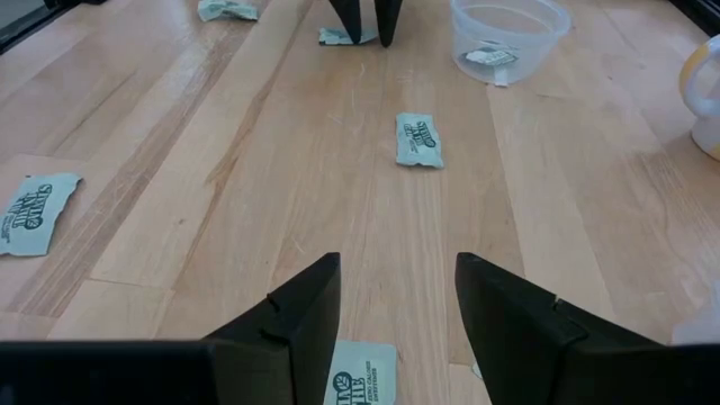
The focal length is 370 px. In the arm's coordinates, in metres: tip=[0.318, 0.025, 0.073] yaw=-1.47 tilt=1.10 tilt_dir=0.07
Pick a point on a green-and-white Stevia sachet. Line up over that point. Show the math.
Green-and-white Stevia sachet: at (36, 206)
Spot straight below the gripper: (370, 368)
Offset right in the picture ≈ -0.197 m
Offset up in the picture ≈ 0.082 m
Picture right, in the arm's axes = (cos(yaw), sin(yaw)) = (cos(-1.47), sin(-1.47)) = (0.101, -0.995)
Picture up, in the arm's axes = (-sin(yaw), cos(yaw)) = (0.995, 0.101)
Move = offset right × picture right + offset up × picture up = -0.197 × (0.101, -0.995) + 0.082 × (0.995, 0.101) = (0.062, 0.204) m
Goal = tip + move = (0.318, 0.025) + (0.062, 0.204) = (0.380, 0.229) m
Distance to move = √(0.062² + 0.204²) = 0.213 m
Lined up to begin with (within 0.02 m)? 0.213 ≥ 0.02, so no
